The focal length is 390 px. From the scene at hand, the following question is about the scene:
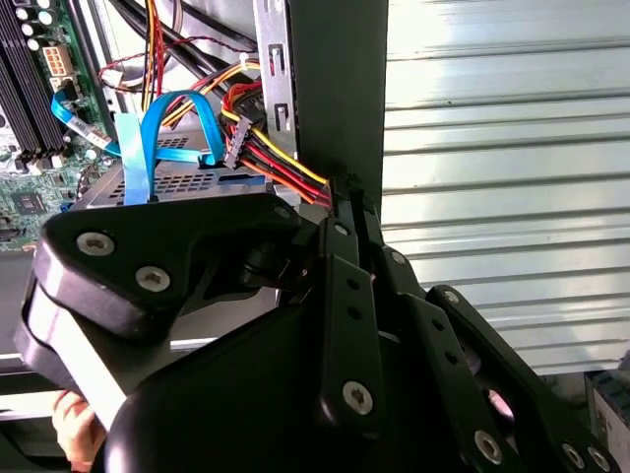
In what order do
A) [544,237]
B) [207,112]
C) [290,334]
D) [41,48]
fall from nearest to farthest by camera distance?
[290,334] < [207,112] < [41,48] < [544,237]

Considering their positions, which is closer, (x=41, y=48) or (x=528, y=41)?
(x=41, y=48)

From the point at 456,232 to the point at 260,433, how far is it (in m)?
0.373

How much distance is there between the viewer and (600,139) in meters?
0.351

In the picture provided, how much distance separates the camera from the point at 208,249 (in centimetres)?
9.6

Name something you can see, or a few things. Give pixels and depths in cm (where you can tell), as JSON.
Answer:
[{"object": "flat blue ribbon", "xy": [150, 134], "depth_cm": 14.5}, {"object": "wires", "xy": [281, 163]}]

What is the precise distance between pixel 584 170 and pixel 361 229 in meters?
0.333

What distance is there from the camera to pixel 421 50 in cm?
30.4

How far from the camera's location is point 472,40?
30.2 centimetres

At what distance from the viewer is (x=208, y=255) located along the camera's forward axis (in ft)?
0.319

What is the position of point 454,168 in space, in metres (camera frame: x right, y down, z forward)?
(0.131, -0.061, 0.361)

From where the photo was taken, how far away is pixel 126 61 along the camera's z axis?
286 millimetres

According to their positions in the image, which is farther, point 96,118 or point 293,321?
point 96,118

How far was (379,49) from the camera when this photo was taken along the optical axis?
14.4 centimetres

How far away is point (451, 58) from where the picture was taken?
30.9cm

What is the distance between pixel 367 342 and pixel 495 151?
1.080 feet

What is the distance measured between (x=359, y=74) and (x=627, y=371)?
61.2cm

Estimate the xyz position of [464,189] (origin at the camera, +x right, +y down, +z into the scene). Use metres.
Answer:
(0.144, -0.043, 0.373)
